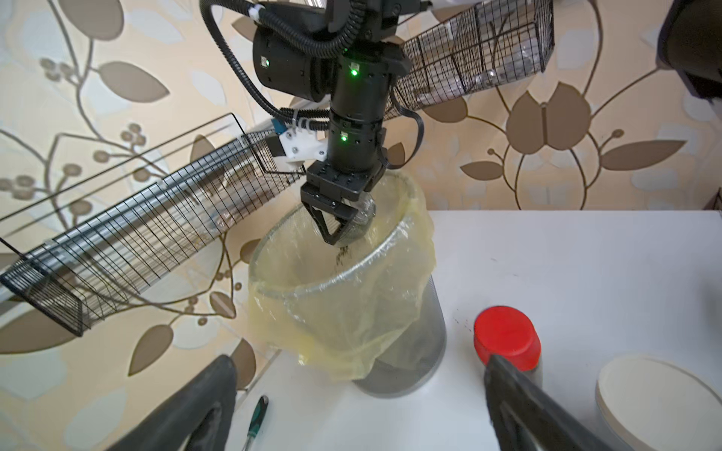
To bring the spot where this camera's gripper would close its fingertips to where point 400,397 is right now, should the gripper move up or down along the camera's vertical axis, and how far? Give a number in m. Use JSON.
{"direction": "down", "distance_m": 0.212}

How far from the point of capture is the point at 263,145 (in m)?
0.563

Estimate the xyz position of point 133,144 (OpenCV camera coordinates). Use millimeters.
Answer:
(-397, -132, 440)

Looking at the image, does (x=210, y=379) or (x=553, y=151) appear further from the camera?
(x=553, y=151)

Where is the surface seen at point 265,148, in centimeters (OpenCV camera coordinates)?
(-21.4, -16.2, 56.8)

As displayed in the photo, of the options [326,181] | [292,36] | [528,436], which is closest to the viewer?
[528,436]

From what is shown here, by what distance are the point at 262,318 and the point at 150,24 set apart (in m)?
0.522

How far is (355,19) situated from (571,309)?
488mm

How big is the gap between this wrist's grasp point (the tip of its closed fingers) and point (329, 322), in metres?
0.187

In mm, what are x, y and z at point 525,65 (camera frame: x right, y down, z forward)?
(256, -232, 391)

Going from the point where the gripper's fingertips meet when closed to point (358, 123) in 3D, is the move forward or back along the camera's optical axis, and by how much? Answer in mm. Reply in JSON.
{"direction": "forward", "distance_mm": 170}

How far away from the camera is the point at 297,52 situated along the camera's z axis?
243mm

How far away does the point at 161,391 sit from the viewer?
1.540 feet

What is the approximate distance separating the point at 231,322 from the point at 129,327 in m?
0.170

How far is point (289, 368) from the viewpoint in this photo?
55.5 centimetres

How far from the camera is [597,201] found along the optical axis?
57.8cm

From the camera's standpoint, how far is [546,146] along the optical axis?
57.5cm

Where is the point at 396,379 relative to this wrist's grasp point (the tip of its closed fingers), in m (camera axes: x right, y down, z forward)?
(0.057, 0.175, 0.299)

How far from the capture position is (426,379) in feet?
1.343

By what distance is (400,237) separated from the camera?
27.5 cm

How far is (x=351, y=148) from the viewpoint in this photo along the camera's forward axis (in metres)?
0.279

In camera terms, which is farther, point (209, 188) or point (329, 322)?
point (209, 188)

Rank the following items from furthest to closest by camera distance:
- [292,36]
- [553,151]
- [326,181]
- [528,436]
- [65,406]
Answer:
[553,151], [65,406], [326,181], [292,36], [528,436]

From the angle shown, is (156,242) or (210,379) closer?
(210,379)

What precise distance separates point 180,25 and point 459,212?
2.421 feet

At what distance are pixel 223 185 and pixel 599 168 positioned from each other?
0.801 m

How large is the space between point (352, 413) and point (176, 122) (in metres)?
0.586
